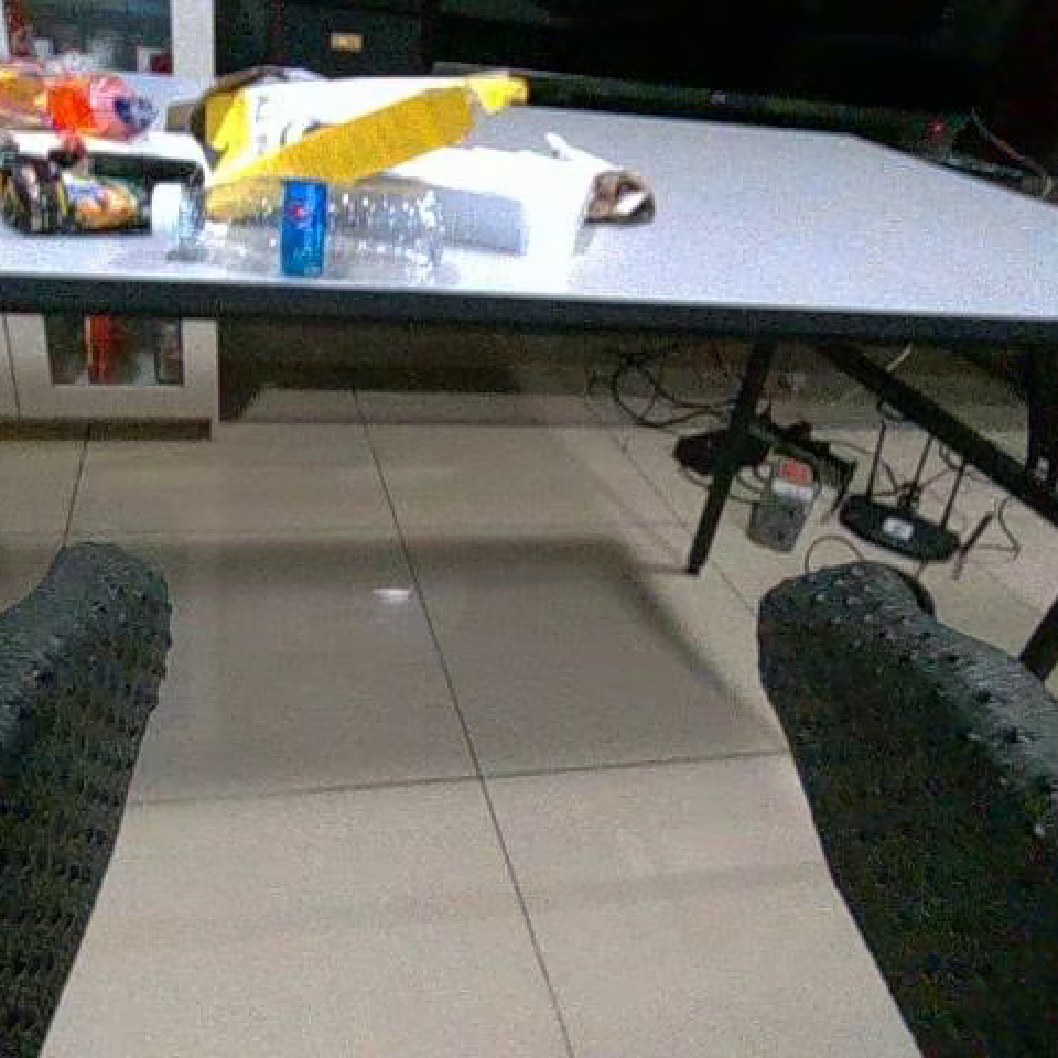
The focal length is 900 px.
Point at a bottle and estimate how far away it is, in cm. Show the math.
Location: (371, 230)
Edges: (152, 220), (443, 232)
Size in pixels = sqrt((443 - 152)**2 + (232 - 220)**2) = 291 px
Real size ~ 15.6 cm
Distance = focal length * real size / size in pixels = 900 * 15.6 / 291 = 48.2 cm
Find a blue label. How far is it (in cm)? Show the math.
Location: (307, 197)
Edges: (305, 181), (305, 276)
Size in pixels = 276 - 181 = 95 px
Real size ~ 4.7 cm
Distance = focal length * real size / size in pixels = 900 * 4.7 / 95 = 44.5 cm
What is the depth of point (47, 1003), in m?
0.073
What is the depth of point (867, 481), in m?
1.748
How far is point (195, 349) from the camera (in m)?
1.530
